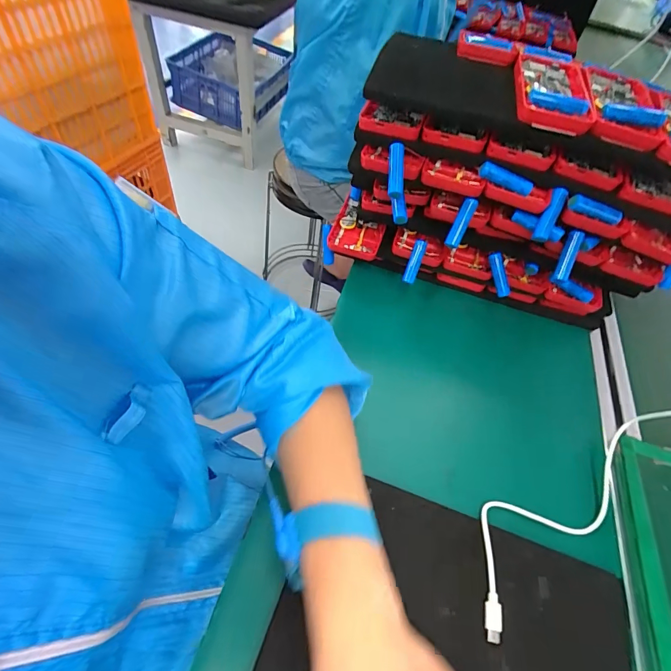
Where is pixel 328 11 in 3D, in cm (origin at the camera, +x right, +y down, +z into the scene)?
(-1.2, -56.8, 67.2)

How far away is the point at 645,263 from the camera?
40.7 centimetres

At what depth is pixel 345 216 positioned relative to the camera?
1.589ft

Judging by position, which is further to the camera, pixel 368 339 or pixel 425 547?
pixel 368 339

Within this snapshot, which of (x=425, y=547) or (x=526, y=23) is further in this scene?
(x=526, y=23)

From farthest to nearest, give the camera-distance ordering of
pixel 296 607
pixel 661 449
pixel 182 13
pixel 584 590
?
1. pixel 182 13
2. pixel 661 449
3. pixel 584 590
4. pixel 296 607

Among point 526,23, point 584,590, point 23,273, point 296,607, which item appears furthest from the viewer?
point 526,23

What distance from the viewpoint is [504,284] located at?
1.477 feet

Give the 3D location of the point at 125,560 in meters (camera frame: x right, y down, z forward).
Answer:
(-0.114, 0.122, 0.208)

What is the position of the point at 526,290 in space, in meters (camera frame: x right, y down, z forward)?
(0.228, -0.054, 0.460)

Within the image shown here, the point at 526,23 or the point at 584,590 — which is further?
the point at 526,23

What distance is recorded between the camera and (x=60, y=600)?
0.170 metres

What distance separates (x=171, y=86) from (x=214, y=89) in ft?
0.695

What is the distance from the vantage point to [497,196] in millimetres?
376

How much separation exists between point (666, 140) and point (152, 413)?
1.507 feet

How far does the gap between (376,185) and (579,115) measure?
190 mm

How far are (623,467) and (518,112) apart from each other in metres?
0.339

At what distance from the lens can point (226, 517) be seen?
14.42 inches

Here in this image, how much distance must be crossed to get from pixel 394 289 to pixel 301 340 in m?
0.233

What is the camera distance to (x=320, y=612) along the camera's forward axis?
20.2 centimetres

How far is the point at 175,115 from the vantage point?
1.850 m

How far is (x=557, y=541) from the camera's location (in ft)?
1.059

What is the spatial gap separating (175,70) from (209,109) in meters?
0.195
